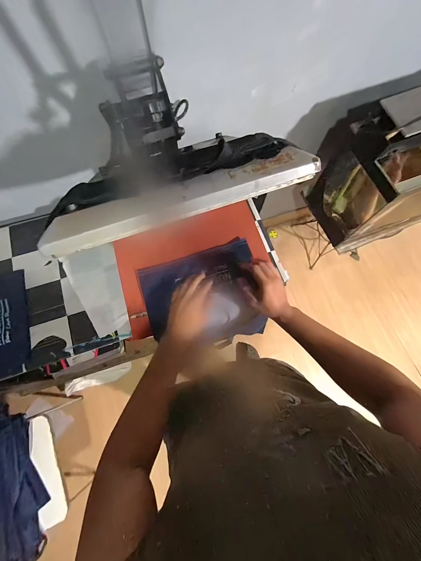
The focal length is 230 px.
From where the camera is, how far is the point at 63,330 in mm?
702

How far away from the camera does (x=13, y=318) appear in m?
0.711

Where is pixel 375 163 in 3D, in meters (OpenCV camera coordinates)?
(0.596, -0.424, 0.826)

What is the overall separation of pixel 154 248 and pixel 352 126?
86.6cm

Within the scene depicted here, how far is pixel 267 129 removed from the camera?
0.833 metres

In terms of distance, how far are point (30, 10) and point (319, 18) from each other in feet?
2.328

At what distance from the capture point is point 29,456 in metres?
0.895

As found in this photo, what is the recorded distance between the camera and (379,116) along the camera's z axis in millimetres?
743

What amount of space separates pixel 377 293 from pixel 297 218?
78.7cm

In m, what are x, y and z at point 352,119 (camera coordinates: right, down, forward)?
(0.521, -0.592, 0.836)

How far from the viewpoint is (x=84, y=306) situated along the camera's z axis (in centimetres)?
72.8

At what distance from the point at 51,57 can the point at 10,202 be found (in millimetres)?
603

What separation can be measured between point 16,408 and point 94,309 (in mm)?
1296

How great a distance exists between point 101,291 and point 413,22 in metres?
1.436

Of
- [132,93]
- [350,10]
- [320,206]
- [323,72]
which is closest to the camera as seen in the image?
[132,93]

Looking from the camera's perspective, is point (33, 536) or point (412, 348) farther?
point (412, 348)

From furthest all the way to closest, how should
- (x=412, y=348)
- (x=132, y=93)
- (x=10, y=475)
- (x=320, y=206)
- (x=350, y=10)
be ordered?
(x=412, y=348) → (x=320, y=206) → (x=10, y=475) → (x=350, y=10) → (x=132, y=93)

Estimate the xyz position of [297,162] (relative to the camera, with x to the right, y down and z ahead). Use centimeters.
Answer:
(11.5, -15.5, 29.9)

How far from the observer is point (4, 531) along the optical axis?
780mm

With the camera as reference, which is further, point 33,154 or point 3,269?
point 33,154

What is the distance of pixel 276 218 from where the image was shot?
1713 millimetres

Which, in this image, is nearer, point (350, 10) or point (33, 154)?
point (350, 10)

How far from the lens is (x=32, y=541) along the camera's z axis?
81.9 cm
